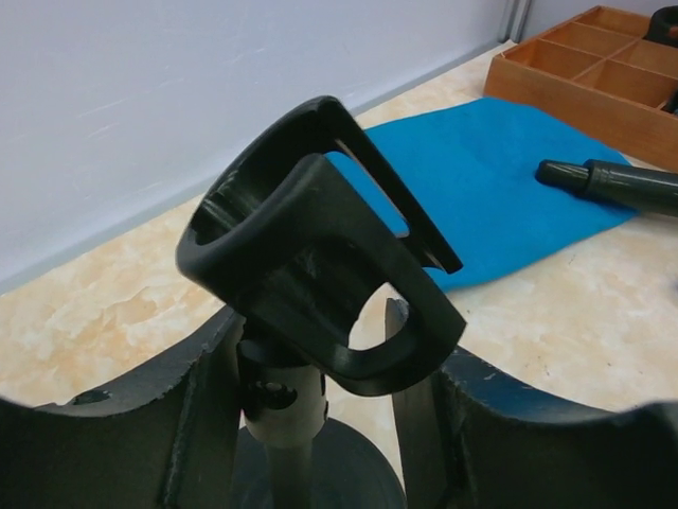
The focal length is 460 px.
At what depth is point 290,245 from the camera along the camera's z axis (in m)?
0.063

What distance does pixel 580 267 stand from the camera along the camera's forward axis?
13.99 inches

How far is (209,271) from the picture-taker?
2.61 inches

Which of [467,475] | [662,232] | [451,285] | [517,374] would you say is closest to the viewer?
[467,475]

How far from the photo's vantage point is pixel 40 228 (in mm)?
357

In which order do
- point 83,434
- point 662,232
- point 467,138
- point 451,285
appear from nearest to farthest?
point 83,434 < point 451,285 < point 662,232 < point 467,138

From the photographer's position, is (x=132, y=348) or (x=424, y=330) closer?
(x=424, y=330)

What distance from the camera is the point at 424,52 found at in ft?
2.004

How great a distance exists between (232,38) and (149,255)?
0.665ft

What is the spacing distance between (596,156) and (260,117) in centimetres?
31.7

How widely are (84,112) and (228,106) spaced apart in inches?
5.22

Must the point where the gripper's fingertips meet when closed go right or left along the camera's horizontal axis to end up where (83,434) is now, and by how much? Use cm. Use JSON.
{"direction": "left", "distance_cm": 1.7}

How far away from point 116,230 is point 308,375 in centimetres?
35.5

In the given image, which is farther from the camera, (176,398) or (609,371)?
(609,371)

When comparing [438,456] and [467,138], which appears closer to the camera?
[438,456]

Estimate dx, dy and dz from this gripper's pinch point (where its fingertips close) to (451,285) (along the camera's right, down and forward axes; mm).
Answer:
(83, 2, 166)

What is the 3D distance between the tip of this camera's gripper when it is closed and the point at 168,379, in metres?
0.070

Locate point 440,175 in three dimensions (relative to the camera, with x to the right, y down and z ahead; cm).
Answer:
(8.6, -6.8, 39.7)

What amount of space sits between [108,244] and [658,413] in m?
0.390

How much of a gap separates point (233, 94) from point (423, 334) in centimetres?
40.4

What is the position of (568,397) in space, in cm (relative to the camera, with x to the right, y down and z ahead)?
(13.7, 8.6, 28.0)

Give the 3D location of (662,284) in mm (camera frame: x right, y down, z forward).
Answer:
(238, 22, 346)

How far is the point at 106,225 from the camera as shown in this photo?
1.288 ft

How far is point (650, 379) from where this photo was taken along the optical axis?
0.951 ft

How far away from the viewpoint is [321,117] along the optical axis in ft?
0.257

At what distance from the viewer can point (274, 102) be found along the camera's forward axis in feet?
1.540

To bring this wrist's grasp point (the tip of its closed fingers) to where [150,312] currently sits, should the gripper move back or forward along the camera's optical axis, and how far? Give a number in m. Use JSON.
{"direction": "forward", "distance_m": 0.167}
